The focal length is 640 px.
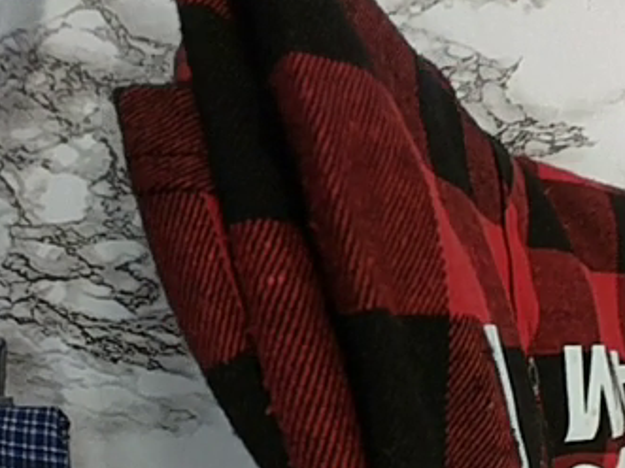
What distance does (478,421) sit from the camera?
84 mm

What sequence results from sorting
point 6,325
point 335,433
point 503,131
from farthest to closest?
point 503,131
point 6,325
point 335,433

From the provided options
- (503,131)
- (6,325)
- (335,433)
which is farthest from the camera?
(503,131)

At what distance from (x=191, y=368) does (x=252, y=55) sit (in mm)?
182

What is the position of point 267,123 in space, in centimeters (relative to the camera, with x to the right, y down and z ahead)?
(-0.6, -1.4, 8.3)

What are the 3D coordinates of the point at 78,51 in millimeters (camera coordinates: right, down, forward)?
(-103, -78, 259)

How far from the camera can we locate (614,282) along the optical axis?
0.256 metres

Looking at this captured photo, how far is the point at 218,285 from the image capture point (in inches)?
3.14

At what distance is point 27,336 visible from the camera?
233 millimetres

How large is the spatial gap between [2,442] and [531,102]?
0.277 metres

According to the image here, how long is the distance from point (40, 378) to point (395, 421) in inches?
7.74

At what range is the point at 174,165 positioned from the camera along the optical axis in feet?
0.269

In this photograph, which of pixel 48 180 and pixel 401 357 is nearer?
pixel 401 357

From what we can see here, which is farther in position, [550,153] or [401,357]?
[550,153]

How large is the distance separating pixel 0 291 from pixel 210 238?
7.54 inches

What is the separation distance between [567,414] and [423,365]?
0.159 m

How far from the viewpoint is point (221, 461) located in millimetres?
239

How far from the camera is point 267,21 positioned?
0.082 meters

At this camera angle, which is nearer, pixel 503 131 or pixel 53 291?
pixel 53 291

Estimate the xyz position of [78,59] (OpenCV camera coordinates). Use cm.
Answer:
(-10.3, -7.5, 25.8)

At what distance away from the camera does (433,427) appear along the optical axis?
8.1 cm

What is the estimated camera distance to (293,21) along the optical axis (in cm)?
8.1

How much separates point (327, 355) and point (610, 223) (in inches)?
8.87
